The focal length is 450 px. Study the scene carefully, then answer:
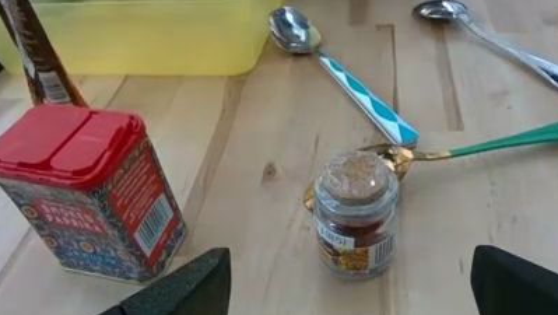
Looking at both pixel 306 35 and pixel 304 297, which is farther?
pixel 306 35

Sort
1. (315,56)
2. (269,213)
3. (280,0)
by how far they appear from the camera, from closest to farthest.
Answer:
(269,213), (315,56), (280,0)

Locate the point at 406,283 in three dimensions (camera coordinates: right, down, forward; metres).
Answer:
(0.065, 0.064, 0.222)

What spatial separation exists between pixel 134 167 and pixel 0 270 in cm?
12.1

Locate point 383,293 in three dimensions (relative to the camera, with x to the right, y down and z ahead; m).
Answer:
(0.053, 0.068, 0.220)

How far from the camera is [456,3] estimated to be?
410mm

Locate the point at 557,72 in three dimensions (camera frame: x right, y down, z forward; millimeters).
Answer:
(208, -64, 327)

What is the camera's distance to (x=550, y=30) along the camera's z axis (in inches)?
15.02

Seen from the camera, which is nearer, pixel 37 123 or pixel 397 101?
pixel 37 123

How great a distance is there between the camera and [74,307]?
23.9cm

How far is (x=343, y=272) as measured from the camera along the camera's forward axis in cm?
22.4

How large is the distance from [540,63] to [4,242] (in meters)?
0.39

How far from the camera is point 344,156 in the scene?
21.0 centimetres

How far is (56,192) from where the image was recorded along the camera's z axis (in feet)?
0.66

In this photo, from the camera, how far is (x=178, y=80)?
1.291 feet

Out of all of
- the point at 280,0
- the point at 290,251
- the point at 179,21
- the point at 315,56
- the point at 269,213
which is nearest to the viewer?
the point at 290,251

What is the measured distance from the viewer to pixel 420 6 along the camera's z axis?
0.42m

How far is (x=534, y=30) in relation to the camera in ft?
1.26

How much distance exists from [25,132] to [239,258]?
4.71 inches

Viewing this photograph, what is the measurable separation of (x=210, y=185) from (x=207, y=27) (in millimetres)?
132

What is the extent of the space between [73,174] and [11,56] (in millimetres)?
279

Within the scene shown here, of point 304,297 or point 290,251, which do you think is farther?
point 290,251

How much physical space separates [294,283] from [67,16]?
28.4 cm
